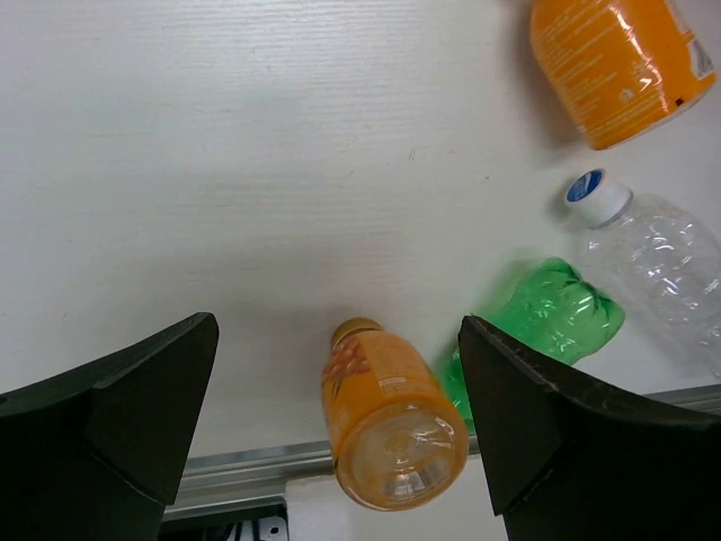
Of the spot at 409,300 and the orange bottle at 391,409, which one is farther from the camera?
The spot at 409,300
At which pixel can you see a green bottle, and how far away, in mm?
544,319, 261 mm
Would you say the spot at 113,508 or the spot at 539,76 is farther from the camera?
The spot at 539,76
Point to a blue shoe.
I'd need a view that shows the blue shoe, and this one doesn't.
